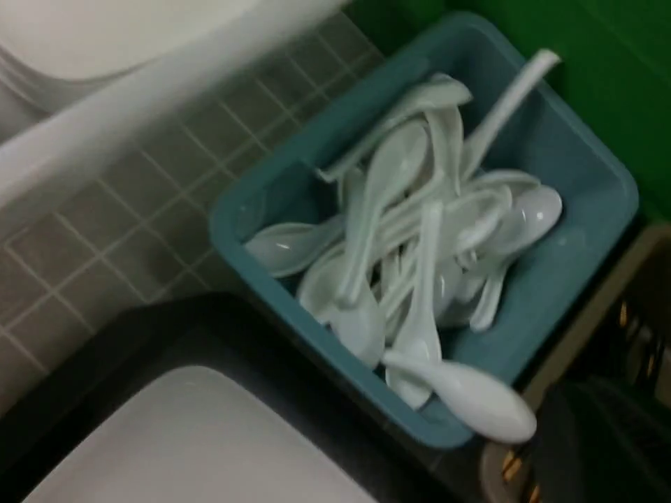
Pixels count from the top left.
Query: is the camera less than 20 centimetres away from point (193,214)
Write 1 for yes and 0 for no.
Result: 0
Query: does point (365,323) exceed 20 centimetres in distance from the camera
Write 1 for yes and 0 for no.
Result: 1
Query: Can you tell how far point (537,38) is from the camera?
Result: 50 centimetres
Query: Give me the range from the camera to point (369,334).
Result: 44 centimetres
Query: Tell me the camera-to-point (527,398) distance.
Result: 42 centimetres
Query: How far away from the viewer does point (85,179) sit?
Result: 44 centimetres
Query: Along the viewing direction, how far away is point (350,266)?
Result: 45 centimetres
